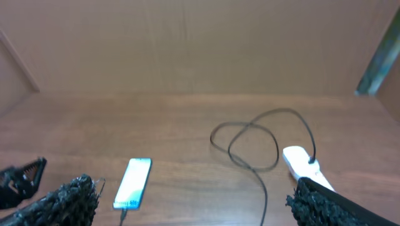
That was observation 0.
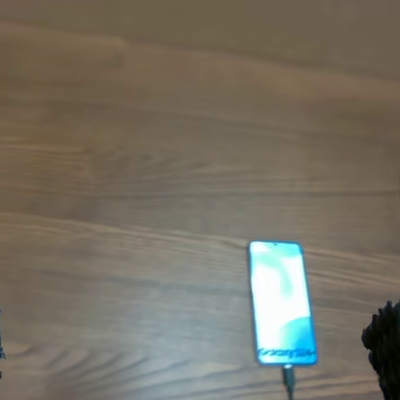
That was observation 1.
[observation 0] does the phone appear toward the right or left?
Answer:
left
